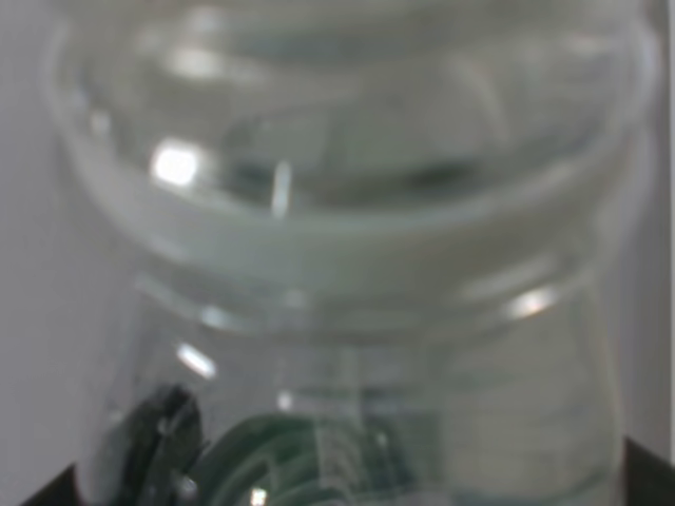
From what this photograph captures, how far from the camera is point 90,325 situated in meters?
0.28

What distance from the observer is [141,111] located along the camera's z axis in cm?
31.6

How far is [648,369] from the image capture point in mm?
238

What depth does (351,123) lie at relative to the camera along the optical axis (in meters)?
0.31

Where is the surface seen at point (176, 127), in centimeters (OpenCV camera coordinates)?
(-8.2, -6.4, 31.5)

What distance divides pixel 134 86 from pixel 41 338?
0.13 metres

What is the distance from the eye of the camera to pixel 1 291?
0.28 m

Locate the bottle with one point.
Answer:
[348, 265]

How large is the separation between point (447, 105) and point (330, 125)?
57 millimetres

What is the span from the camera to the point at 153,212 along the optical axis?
30.0cm

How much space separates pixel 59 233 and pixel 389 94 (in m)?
0.17

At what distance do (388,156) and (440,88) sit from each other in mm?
42

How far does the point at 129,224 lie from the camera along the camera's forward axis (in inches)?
11.81

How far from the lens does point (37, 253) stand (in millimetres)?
288

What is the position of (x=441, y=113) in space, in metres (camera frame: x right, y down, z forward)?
(0.047, -0.069, 0.308)
